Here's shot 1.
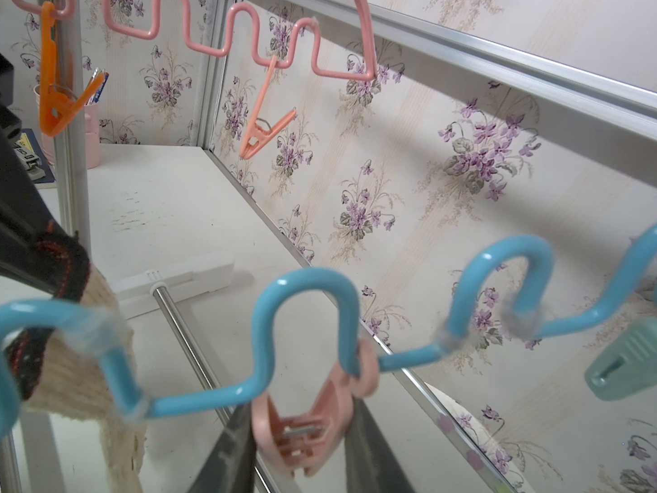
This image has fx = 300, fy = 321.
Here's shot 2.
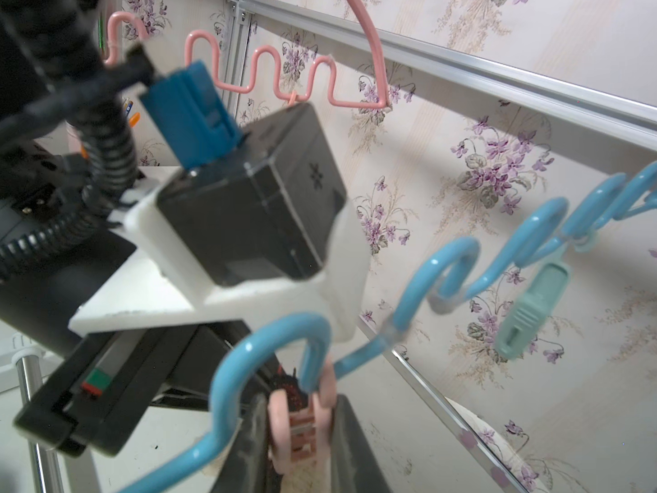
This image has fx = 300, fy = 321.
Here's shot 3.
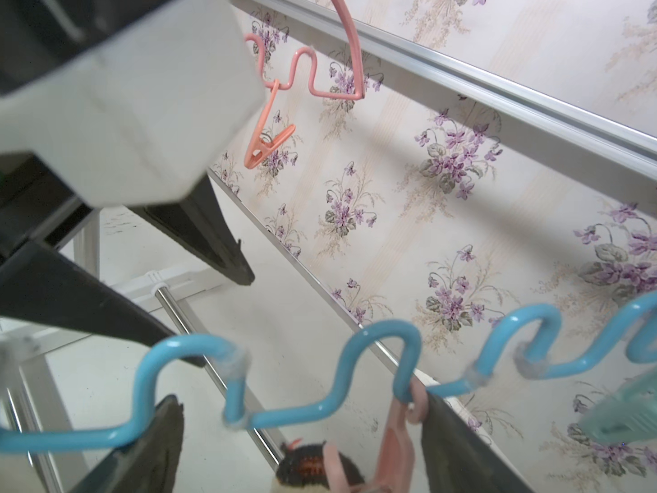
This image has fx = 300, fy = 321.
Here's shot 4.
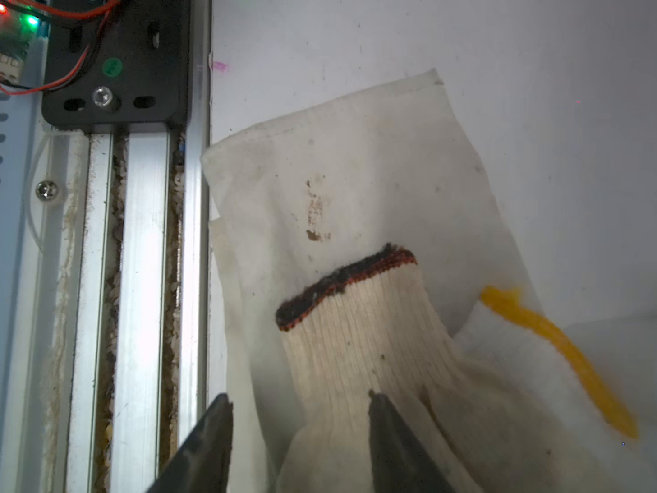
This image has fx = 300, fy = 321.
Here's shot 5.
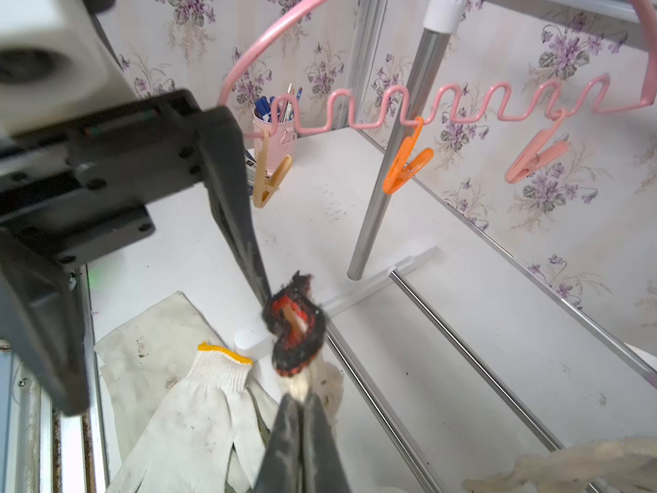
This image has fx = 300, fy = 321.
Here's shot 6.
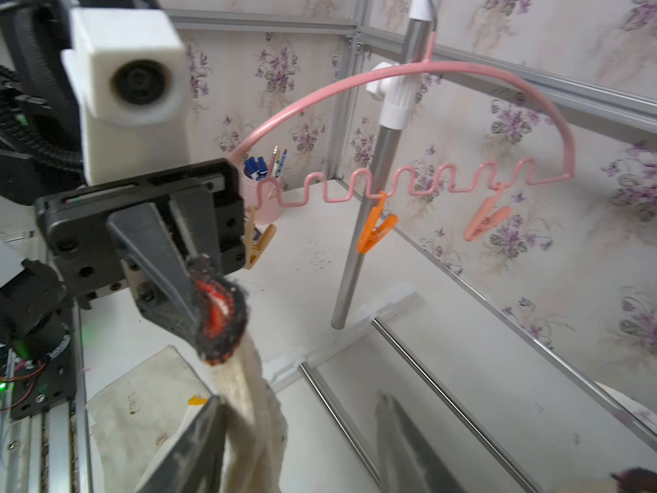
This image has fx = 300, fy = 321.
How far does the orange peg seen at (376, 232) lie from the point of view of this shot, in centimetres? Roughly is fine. 37 centimetres
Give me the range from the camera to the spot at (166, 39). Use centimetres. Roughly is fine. 11 centimetres
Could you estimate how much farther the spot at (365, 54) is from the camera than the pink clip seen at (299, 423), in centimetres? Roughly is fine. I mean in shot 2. 44 centimetres
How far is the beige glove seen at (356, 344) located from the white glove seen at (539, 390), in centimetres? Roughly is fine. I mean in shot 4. 7 centimetres
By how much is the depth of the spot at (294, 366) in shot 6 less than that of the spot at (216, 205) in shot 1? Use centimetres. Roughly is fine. 14 centimetres
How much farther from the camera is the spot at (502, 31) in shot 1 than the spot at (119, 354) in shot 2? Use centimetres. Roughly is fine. 29 centimetres
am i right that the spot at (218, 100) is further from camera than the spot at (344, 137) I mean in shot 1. yes
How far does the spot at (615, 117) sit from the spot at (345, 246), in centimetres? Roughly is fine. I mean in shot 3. 40 centimetres
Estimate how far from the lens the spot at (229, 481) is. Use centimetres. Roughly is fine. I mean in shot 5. 31 centimetres
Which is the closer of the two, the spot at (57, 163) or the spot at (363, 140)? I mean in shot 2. the spot at (57, 163)
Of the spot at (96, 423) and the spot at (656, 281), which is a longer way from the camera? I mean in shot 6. the spot at (656, 281)
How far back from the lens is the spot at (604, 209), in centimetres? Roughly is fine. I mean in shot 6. 56 centimetres
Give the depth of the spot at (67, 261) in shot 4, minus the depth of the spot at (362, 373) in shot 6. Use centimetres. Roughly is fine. -38 centimetres
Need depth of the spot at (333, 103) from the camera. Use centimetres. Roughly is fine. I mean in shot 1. 55 centimetres
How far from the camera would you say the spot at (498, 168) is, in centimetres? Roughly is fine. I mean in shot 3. 45 centimetres
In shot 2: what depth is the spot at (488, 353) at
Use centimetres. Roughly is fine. 48 centimetres
